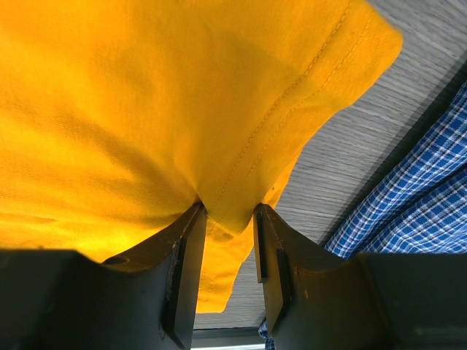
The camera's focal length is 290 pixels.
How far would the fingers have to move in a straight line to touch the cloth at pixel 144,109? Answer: about 67 mm
